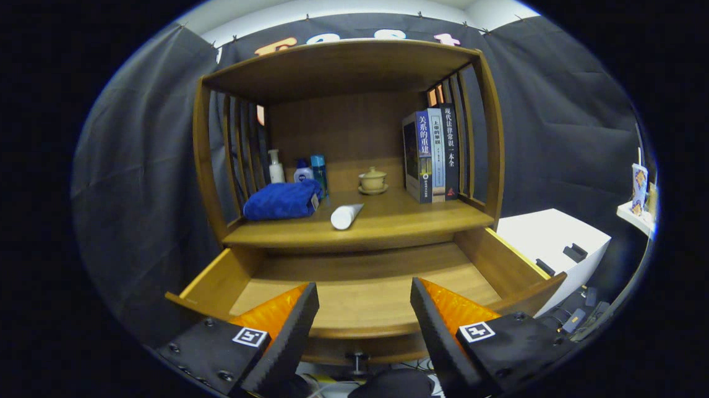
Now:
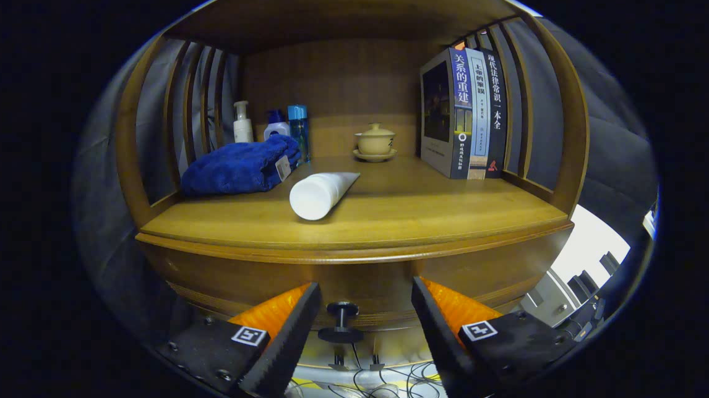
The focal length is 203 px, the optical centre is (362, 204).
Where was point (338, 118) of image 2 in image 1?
[346, 162]
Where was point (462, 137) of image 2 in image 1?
[425, 176]
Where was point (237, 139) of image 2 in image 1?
[273, 180]
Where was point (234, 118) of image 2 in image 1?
[269, 163]
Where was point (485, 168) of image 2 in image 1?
[445, 194]
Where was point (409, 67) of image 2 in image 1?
[394, 119]
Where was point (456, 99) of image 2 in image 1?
[420, 152]
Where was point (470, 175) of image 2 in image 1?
[434, 200]
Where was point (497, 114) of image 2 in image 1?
[450, 155]
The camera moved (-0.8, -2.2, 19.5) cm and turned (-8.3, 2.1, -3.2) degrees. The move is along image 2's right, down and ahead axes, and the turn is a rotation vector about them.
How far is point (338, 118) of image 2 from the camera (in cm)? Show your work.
Match in image 1: (346, 162)
Lens distortion: too large to triangulate
Estimated depth ~ 45.1 cm
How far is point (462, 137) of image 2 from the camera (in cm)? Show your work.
Match in image 1: (425, 176)
Lens distortion: too large to triangulate
Estimated depth ~ 26.3 cm
